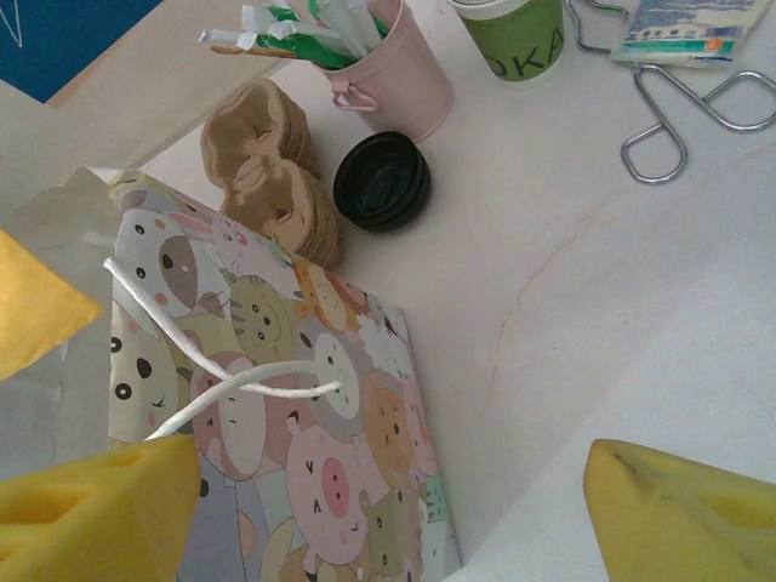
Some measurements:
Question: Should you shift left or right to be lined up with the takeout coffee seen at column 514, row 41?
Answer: right

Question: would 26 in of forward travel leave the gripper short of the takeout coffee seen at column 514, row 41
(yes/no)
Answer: No

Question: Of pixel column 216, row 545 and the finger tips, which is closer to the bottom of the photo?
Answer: Pixel column 216, row 545

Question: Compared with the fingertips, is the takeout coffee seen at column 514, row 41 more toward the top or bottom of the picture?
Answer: Top

